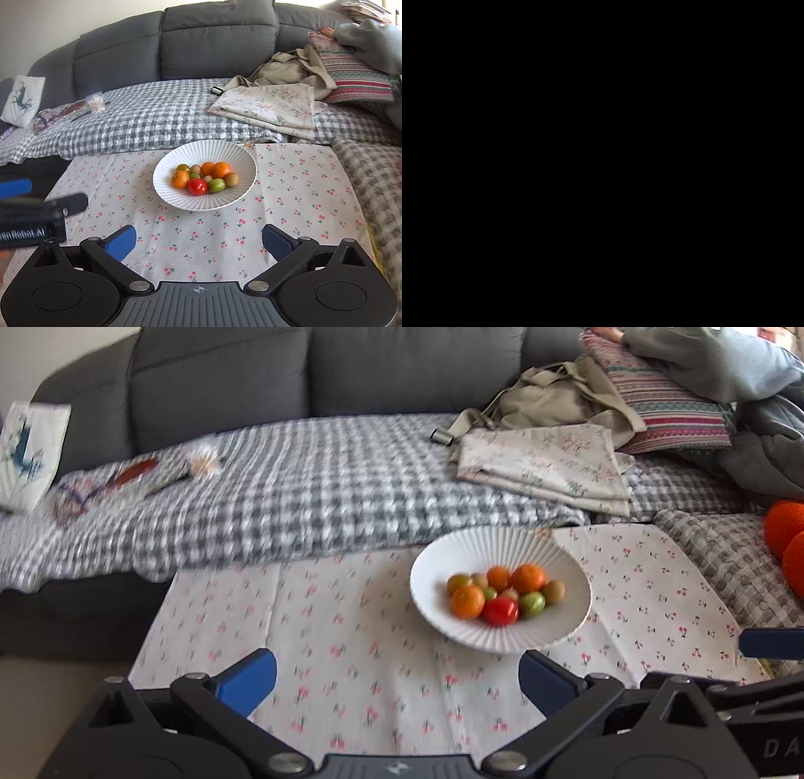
The white ribbed bowl seen at [204, 199] appears at a camera distance of fifteen inches.
The cherry-print cloth seen at [294, 196] appears at a camera distance of fifteen inches.
The red tomato seen at [197, 186] appears at a camera distance of fifteen inches.
The green fruit seen at [216, 185] appears at a camera distance of fifteen inches.
Pixel [207, 251] appears at a camera distance of twelve inches.
